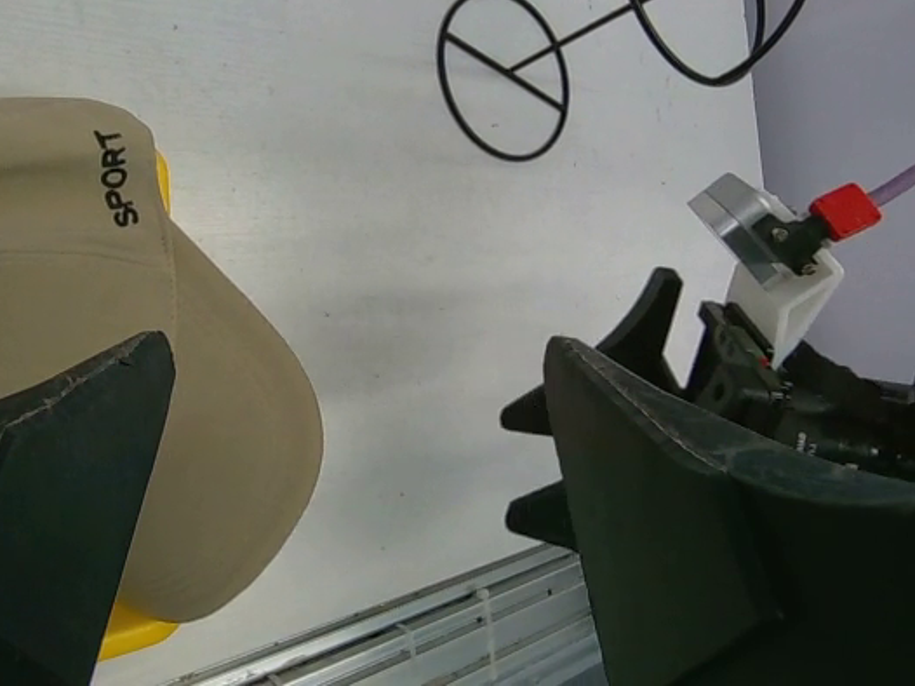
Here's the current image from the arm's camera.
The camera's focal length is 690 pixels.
On the horizontal axis of the image, the gripper is positioned relative to the small dark embroidered logo on the right.
The correct sideways move for the gripper to avoid the tan cap seen at (x=7, y=241) is to the right.
